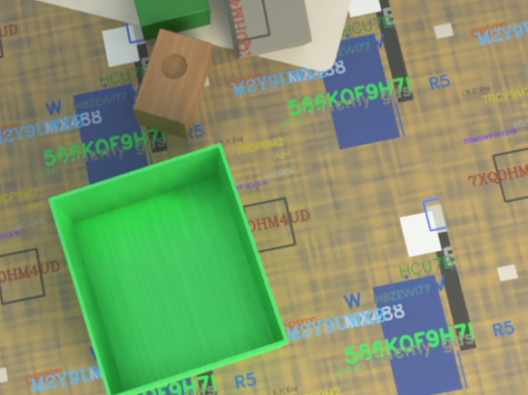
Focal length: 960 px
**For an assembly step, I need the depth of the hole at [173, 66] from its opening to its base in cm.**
0.4

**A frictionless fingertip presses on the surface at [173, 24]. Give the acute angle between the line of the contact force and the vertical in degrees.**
90

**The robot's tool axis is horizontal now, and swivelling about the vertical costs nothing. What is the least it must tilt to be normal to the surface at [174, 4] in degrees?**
90

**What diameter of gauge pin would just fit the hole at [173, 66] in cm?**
1.9

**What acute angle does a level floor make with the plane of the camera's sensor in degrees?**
11

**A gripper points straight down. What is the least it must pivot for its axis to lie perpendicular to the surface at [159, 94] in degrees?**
0

